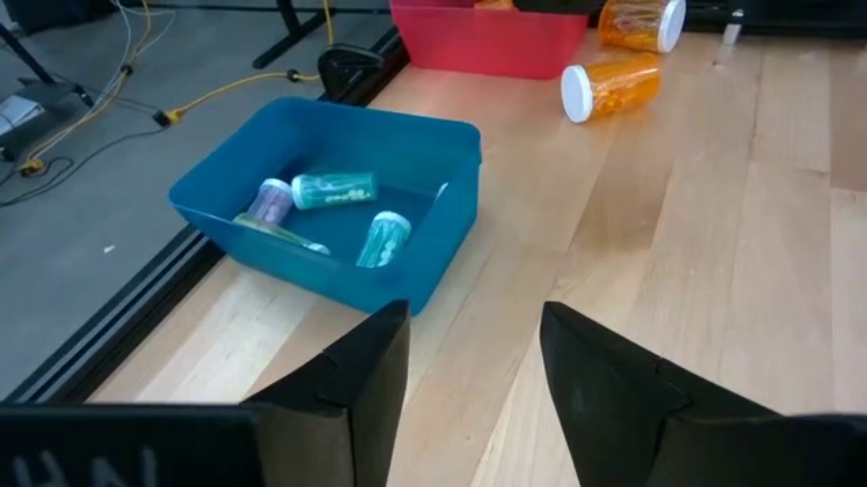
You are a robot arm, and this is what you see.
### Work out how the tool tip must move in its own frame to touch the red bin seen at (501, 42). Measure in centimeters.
4.9 cm right / 9.7 cm up / 35.4 cm forward

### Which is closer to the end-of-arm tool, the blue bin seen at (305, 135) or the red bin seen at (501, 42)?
the blue bin

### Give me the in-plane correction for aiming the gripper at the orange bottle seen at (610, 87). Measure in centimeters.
12.7 cm right / 5.7 cm up

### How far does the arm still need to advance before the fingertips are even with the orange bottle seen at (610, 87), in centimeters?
roughly 27.7 cm

